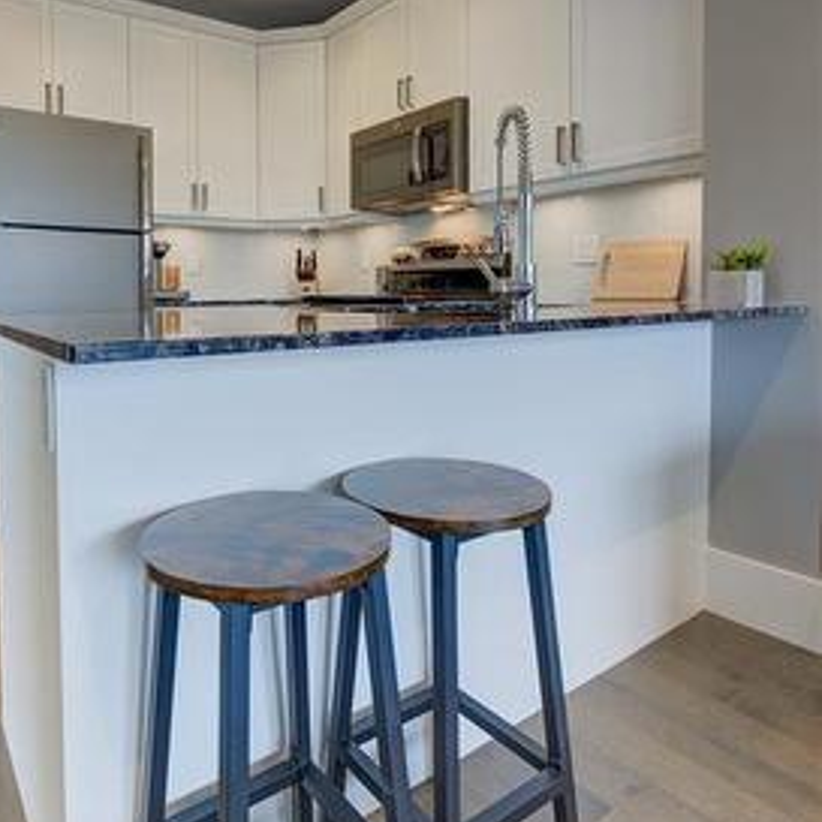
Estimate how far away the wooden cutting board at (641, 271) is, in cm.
272.3
